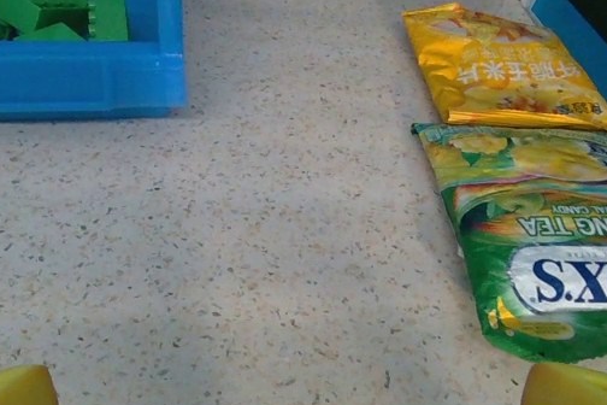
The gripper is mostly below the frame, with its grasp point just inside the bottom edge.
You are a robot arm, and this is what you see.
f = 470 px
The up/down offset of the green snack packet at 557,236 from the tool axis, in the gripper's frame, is 3.7 cm down.
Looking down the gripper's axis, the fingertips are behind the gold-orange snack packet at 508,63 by 27.8 cm.
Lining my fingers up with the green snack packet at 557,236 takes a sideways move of 13.1 cm right.
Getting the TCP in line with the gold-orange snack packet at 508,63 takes 15.9 cm right and 2.1 cm up.
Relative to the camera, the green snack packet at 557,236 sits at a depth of 22.6 cm.
